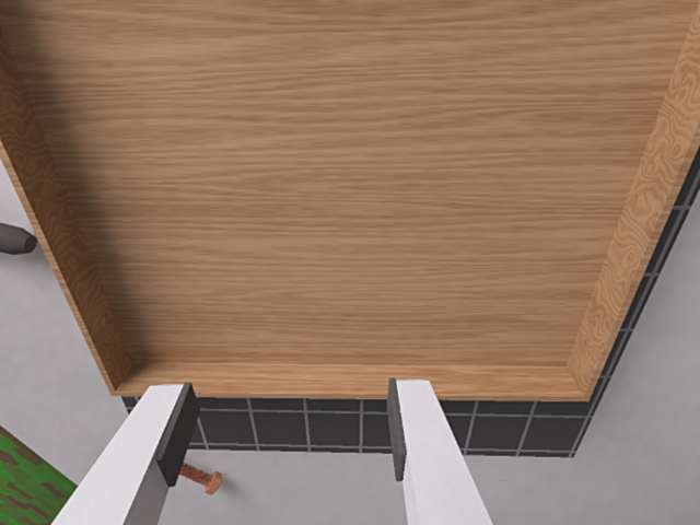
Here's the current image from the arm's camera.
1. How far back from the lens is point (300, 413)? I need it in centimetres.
30.9
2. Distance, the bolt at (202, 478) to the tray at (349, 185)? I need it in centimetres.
28.8
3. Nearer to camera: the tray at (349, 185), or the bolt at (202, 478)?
tray
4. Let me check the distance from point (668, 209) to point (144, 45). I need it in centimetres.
24.7
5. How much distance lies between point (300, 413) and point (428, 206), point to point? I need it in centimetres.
19.1
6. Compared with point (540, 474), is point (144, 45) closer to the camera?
Yes
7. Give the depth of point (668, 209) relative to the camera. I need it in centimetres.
18.5
